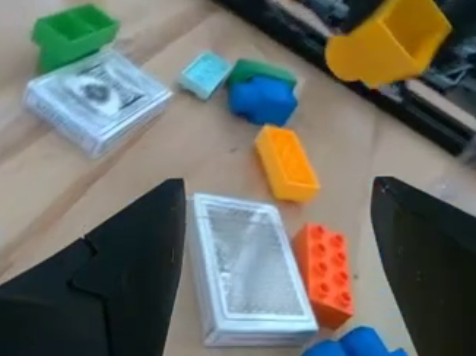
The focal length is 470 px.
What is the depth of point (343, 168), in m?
0.452
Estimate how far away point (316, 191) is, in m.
0.370
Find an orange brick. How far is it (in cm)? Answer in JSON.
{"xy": [321, 253], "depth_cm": 31.3}
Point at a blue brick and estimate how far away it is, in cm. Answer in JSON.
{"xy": [205, 73], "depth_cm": 44.0}
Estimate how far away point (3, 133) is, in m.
0.293
